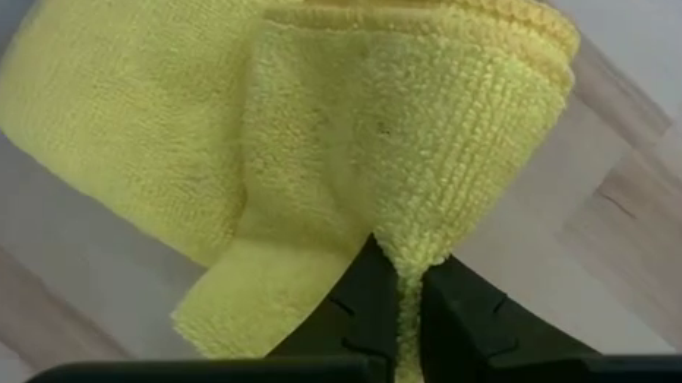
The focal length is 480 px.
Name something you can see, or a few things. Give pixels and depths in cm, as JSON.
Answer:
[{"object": "yellow towel", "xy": [406, 231], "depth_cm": 9.0}]

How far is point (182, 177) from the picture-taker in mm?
135

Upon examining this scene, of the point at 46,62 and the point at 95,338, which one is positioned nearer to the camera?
the point at 46,62

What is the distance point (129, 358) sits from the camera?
0.16 metres

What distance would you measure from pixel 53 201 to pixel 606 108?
0.18 m

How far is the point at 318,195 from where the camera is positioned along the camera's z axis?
109 millimetres

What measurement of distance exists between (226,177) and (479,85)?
0.249 feet

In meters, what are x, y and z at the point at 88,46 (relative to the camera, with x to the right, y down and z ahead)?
(-0.070, -0.040, 0.134)

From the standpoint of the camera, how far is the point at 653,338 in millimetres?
155

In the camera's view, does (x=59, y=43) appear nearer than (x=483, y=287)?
No

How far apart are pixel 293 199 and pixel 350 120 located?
0.03 metres

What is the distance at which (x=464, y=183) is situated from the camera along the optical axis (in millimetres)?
89

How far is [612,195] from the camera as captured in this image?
0.500 ft

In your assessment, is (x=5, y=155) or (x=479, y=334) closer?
(x=479, y=334)

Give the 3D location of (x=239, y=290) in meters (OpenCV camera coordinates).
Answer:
(-0.024, 0.024, 0.117)

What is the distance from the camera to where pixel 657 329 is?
0.15m

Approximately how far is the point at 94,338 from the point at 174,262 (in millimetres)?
36

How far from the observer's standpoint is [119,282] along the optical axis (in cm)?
15.8
